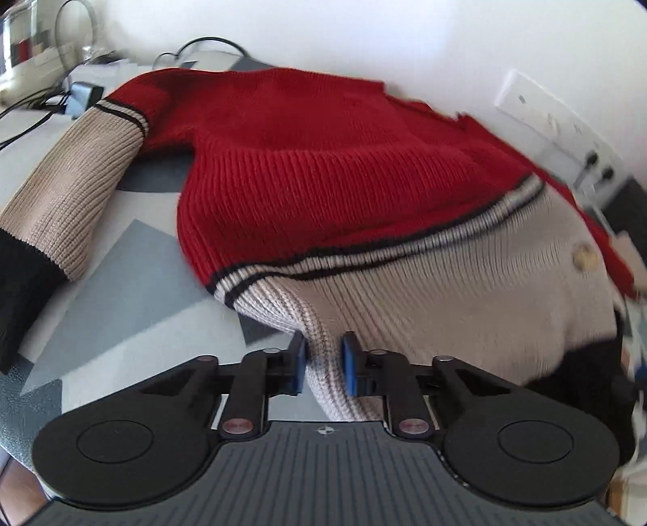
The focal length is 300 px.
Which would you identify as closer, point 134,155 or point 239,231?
point 239,231

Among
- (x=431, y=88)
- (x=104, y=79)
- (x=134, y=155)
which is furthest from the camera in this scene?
(x=431, y=88)

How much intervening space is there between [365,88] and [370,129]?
135 millimetres

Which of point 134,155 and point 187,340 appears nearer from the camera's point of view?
point 187,340

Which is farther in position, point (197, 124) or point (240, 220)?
point (197, 124)

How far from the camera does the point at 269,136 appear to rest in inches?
10.20

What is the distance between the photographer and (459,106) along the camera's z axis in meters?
0.442

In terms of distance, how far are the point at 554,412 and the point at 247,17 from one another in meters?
0.571

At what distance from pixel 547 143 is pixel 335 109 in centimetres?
45.9

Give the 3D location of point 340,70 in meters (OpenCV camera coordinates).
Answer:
(0.024, -0.324, 0.426)

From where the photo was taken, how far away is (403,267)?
18.7cm

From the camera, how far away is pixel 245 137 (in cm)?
24.5

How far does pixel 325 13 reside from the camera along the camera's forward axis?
35.0 centimetres

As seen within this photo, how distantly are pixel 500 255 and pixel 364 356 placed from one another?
6.17 inches

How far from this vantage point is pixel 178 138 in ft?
0.749

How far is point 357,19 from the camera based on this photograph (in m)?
0.353

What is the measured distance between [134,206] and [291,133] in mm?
163

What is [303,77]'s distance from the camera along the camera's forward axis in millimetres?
362

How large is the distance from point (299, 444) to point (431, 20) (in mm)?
535

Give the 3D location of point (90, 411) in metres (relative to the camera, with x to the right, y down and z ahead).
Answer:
(-0.058, 0.037, 0.049)

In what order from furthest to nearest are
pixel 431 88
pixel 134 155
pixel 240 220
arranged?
1. pixel 431 88
2. pixel 134 155
3. pixel 240 220

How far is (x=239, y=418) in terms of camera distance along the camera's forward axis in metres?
0.060

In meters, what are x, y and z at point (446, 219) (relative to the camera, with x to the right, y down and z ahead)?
(0.087, -0.032, 0.203)
